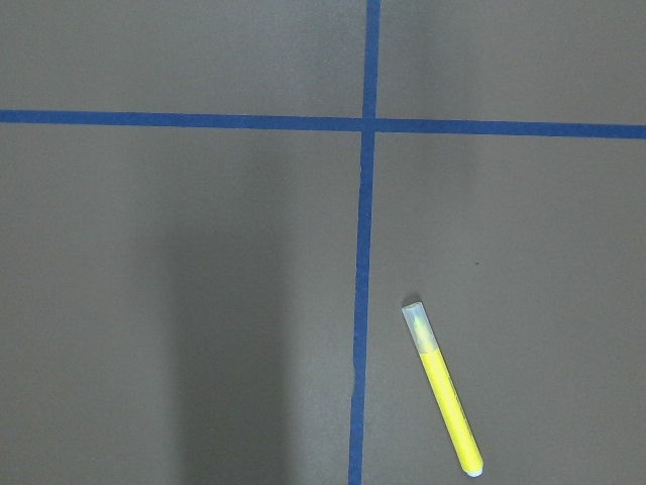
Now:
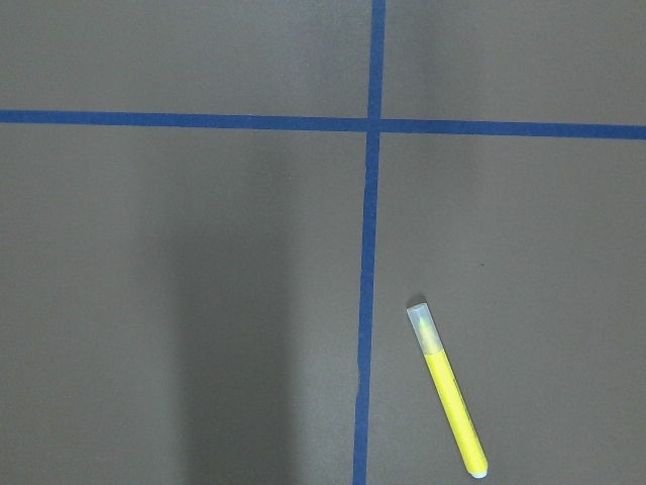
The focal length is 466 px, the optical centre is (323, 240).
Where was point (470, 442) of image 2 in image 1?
[466, 440]
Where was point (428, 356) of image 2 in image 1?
[423, 354]
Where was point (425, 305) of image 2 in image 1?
[420, 304]
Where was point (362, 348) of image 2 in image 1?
[358, 347]
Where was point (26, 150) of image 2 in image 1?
[21, 150]
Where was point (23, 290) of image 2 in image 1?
[18, 290]
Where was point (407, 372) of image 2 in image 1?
[402, 371]
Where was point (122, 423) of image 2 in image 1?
[118, 423]
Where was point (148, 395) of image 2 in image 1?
[144, 395]
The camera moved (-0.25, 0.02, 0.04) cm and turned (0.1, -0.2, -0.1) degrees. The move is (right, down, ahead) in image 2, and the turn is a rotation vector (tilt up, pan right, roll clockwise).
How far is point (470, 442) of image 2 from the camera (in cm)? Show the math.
Same point in image 1: (466, 440)
Lens distortion: small
Corrected for the turn = (466, 440) rotated by (-0.1, 0.2, 0.1) degrees = (468, 441)
Disparity in x = 468 - 470 = -2 px, too small to triangulate
Depth by eye ≈ 34.8 cm
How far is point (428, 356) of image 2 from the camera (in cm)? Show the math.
Same point in image 1: (423, 354)
Lens distortion: small
Corrected for the turn = (423, 354) rotated by (-0.1, 0.2, 0.1) degrees = (425, 355)
Disparity in x = 425 - 428 = -3 px, too small to triangulate
Depth by eye ≈ 35.0 cm
